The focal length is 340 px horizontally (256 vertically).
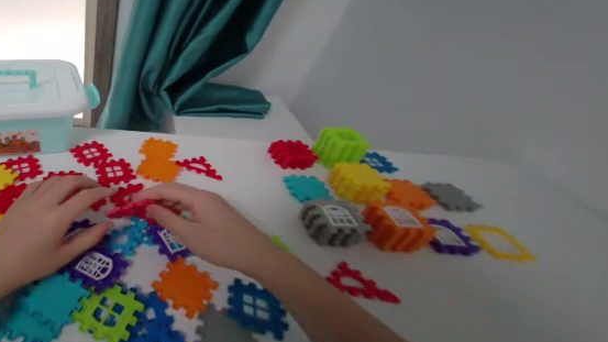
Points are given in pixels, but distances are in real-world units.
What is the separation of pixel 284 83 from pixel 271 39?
22.5 cm

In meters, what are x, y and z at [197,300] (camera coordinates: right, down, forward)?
(-0.101, 0.167, 0.394)

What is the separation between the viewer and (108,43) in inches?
34.83

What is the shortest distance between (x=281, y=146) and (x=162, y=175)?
0.198 m

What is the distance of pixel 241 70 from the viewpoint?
116.2 cm

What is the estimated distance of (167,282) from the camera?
0.388 metres

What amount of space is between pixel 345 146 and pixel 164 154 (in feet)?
0.859

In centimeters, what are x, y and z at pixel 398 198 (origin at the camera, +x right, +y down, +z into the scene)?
(11.0, 3.9, 61.9)

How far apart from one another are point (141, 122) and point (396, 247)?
37.80 inches

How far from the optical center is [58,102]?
371 millimetres

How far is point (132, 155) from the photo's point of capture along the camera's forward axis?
19.32 inches

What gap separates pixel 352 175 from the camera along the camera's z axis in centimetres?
56.8

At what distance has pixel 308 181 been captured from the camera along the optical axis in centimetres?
58.6

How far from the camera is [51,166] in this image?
0.416 metres

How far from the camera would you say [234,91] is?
3.851 feet

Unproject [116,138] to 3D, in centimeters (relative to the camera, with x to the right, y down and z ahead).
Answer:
(-26.3, -4.3, 50.6)
